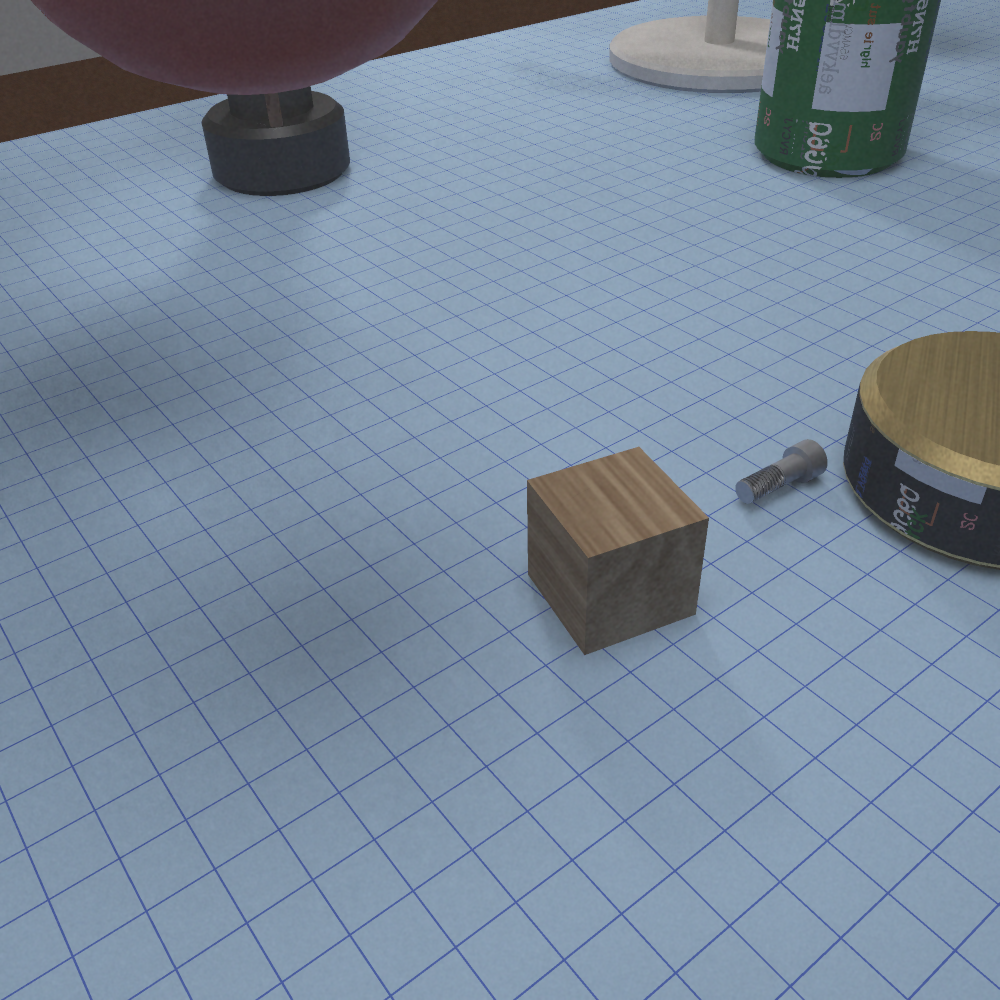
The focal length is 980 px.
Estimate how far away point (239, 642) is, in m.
0.27
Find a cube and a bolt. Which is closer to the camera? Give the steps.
Cube: at (614, 548), depth: about 24.1 cm
Bolt: at (785, 471), depth: about 30.5 cm
Depths: 24.1 < 30.5
Closer to the camera: cube
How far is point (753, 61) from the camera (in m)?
0.64
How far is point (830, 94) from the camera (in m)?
0.49
